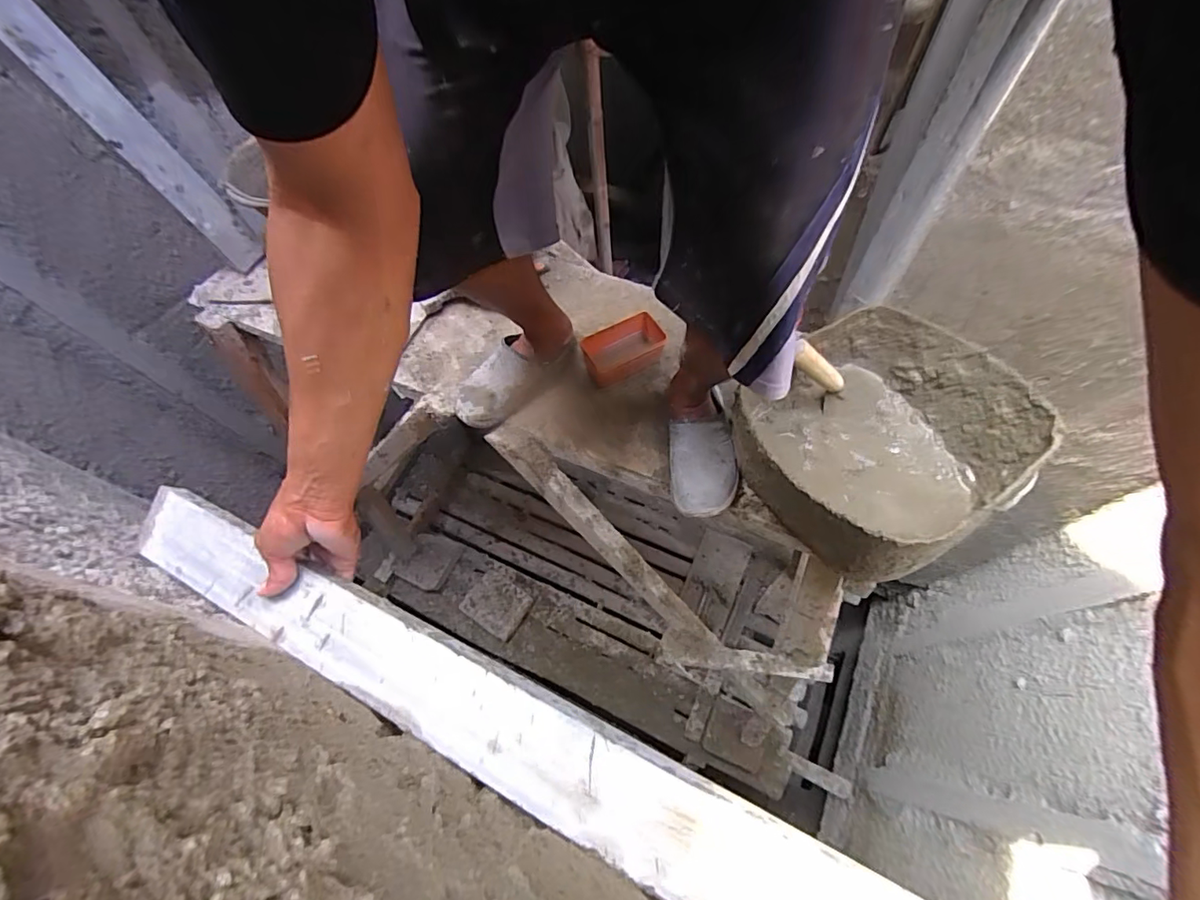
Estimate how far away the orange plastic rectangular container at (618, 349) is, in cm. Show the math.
Edge pixels: (586, 368), (665, 333)
Actual size ~ 15.7 cm
Size in pixels = sqrt((665 - 586)**2 + (368 - 333)**2) = 86 px
Focal length ~ 530 px
Depth = focal length * actual size / size in pixels = 530 * 15.7 / 86 = 96.8 cm
